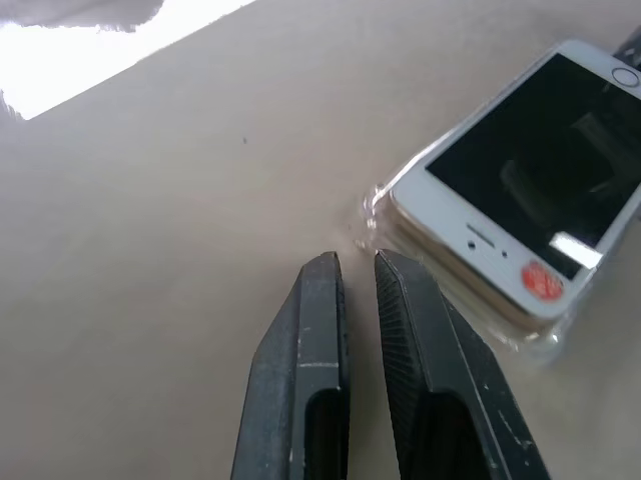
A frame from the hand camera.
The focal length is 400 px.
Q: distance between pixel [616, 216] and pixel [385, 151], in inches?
3in
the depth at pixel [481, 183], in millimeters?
119mm
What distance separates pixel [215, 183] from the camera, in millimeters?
112mm
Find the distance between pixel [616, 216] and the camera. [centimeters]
12cm
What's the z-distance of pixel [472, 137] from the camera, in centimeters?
13cm
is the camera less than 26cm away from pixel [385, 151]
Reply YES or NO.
YES
